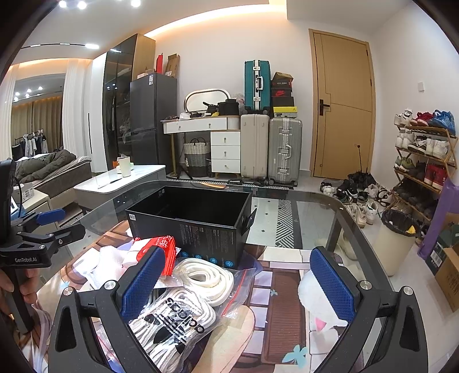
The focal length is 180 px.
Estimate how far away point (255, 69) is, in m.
1.486
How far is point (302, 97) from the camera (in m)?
1.855
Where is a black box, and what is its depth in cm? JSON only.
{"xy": [214, 227], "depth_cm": 20.1}
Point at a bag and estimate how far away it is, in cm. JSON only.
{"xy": [286, 131], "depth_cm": 163.8}
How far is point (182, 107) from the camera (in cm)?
222.7
